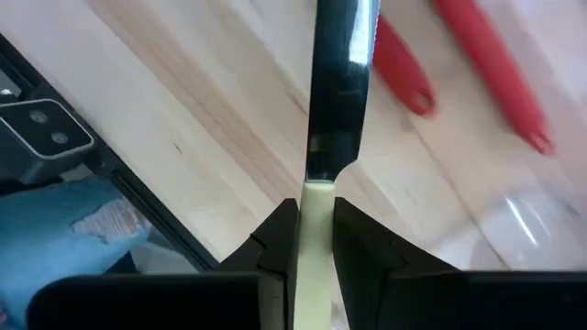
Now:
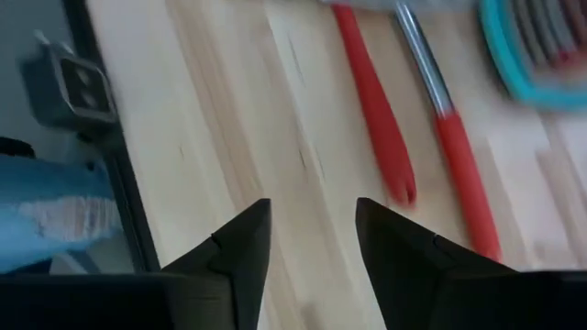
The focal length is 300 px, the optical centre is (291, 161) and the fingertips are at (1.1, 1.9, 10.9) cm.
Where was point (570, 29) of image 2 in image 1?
out of view
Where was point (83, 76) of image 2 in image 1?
[39, 117]
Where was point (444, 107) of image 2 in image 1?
out of view
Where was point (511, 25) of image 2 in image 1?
out of view
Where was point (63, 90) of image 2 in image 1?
[28, 145]
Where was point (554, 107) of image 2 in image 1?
out of view
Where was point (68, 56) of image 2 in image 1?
[10, 103]
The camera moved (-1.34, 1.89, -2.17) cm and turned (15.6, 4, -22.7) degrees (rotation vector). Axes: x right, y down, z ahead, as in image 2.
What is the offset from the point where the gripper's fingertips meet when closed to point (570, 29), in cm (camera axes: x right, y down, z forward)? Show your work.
Match in image 1: out of view, so can't triangulate
Depth ≈ 17.3 cm
Right of the camera = (x − centre x) × depth / focal length = (570 − 291) × 17.3 / 300 = 16.1 cm
Down from the camera = (y − centre y) × depth / focal length = (29 − 161) × 17.3 / 300 = -7.6 cm
Offset = (right, down, depth) − fingertips = (16.1, -7.6, 17.3) − (1.1, 1.9, 10.9) = (15.0, -9.5, 6.4) cm
Between the fingers? no
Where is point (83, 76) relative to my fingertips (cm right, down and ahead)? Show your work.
Match in image 1: (39, 117)
Lens distortion: small
With the camera's turn undone = (39, 117) rotated by (-15.6, -4, 22.7) degrees = (37, 97)
Disparity in x = 37 − 83 = -46 px
Pixels from centre = 37 − 291 = -254 px
Depth = (focal length × move right − pixels from centre × move ahead) / disparity = (300 × (-1.34) − (-254) × (-2.17)) / (-46) = (-402 − 551.18) / (-46) = -953.18 / (-46) = 20.7 cm
Right of the camera ≈ -14.6 cm
Down from the camera ≈ -6.0 cm
Offset = (right, down, depth) − fingertips = (-14.6, -6.0, 20.7) − (1.1, 1.9, 10.9) = (-15.7, -7.9, 9.8) cm
Between the fingers? no
